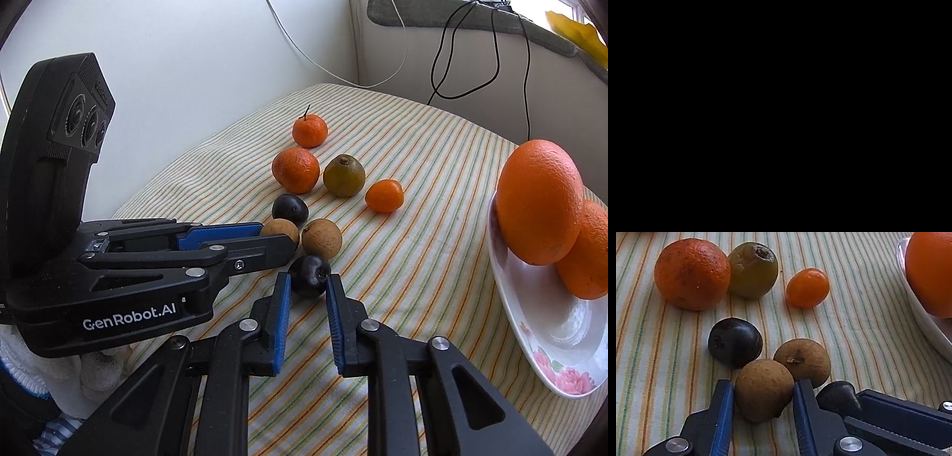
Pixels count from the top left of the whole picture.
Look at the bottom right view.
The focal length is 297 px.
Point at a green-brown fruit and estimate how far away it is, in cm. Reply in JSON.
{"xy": [752, 270], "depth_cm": 16.5}
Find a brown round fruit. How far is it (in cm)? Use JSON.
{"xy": [762, 389], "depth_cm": 11.7}
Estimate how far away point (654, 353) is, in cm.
13.1
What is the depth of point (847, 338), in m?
0.185
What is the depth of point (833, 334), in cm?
18.2
